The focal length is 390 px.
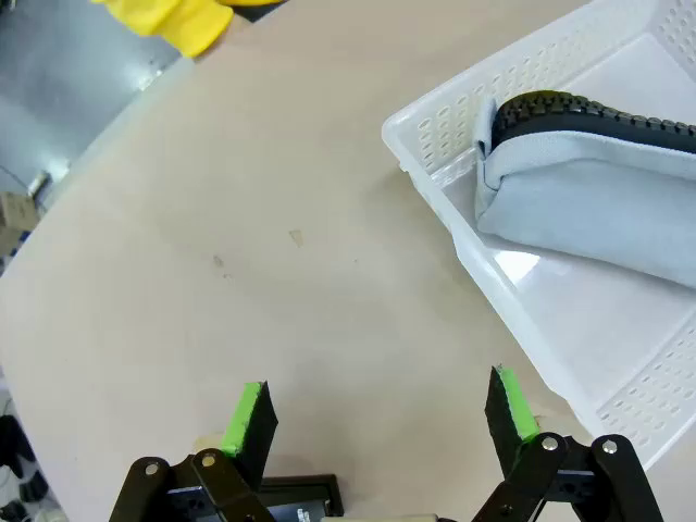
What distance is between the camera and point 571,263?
223 mm

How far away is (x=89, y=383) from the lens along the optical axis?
282mm

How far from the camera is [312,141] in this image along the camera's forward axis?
0.879 ft

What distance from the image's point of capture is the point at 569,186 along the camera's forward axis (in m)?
0.177

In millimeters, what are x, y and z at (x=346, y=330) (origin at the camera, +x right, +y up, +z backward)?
(-1, -40, -247)

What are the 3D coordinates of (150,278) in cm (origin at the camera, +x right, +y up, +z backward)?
(-15.3, -0.9, -28.0)

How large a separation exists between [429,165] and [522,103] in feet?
0.260

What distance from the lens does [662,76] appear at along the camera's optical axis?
0.723ft

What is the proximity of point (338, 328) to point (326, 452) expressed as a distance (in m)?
0.083

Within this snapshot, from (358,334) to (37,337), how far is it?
321 mm

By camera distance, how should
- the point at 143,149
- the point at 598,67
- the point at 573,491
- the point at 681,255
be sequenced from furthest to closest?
the point at 143,149 → the point at 598,67 → the point at 681,255 → the point at 573,491

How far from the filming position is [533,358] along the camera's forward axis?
15.8cm

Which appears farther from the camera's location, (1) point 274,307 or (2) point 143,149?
(2) point 143,149

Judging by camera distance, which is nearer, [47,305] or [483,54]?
[483,54]

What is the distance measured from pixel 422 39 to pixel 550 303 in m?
0.212

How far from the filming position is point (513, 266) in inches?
9.07

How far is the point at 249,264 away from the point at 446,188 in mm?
141

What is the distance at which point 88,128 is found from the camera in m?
1.150

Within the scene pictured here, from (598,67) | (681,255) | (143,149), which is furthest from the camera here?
(143,149)

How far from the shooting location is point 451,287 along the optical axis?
23.8 cm

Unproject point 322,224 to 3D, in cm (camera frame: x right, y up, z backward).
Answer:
(-1.7, 2.8, -25.9)

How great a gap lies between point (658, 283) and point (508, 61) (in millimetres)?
175
